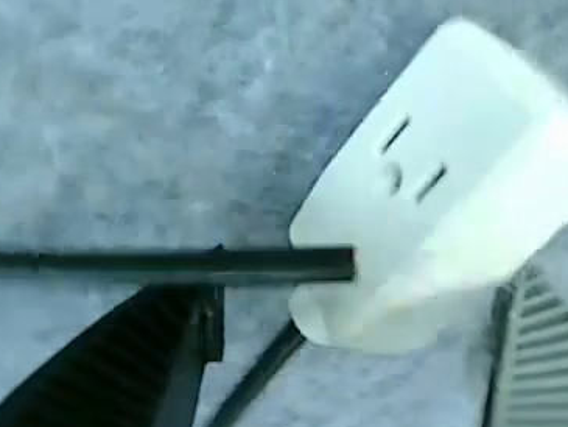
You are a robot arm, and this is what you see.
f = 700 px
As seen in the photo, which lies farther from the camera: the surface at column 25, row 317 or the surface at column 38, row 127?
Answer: The surface at column 25, row 317
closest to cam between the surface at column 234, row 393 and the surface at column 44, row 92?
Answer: The surface at column 44, row 92
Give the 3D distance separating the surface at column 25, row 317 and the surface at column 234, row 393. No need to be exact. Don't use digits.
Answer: Five centimetres
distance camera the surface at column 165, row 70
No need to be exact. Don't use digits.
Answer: Ten centimetres
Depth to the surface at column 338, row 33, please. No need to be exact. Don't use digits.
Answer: Eleven centimetres
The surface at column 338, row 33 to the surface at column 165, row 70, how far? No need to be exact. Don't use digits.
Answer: Three centimetres
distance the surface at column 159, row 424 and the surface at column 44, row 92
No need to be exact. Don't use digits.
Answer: Five centimetres
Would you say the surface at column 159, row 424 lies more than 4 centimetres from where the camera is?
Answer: Yes
